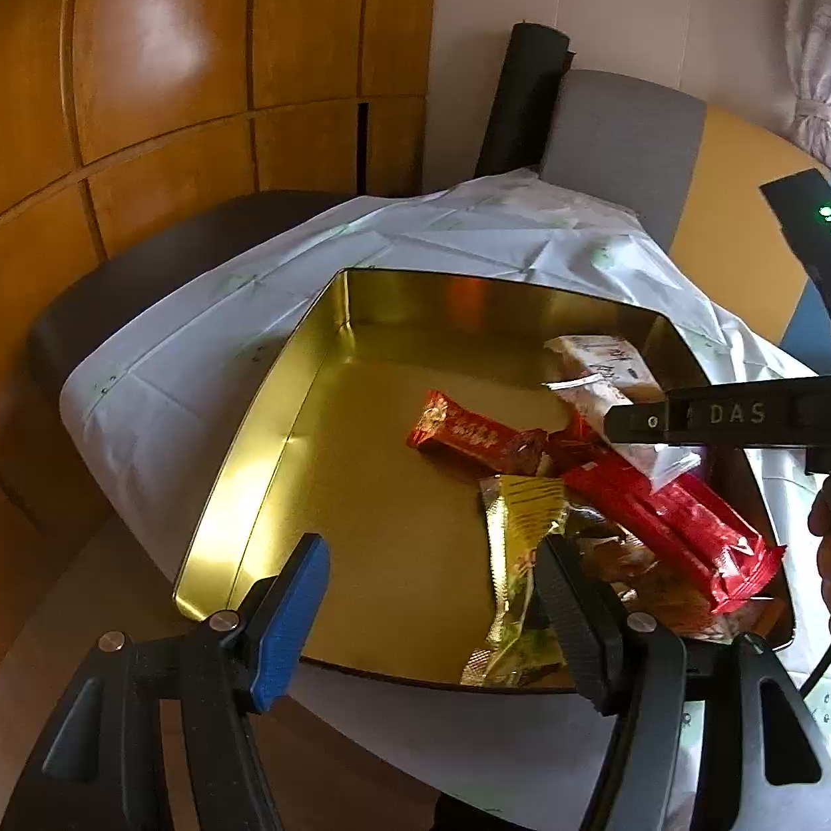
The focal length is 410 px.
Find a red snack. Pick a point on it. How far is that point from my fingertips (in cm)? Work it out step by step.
Where the fingertips would meet: at (431, 537), depth ≈ 13.1 cm
Red snack: at (505, 450), depth ≈ 22.9 cm
Forward = object depth - fingertip depth = 22.9 - 13.1 = 9.8 cm
Right of the fingertips ≈ 4.2 cm
Down from the fingertips ≈ -2.4 cm
Total distance = sqrt(forward^2 + right^2 + down^2) = sqrt(9.8^2 + 4.2^2 + (-2.4)^2) = 10.9 cm
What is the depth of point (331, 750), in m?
0.536
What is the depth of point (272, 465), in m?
0.227
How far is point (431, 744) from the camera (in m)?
0.150
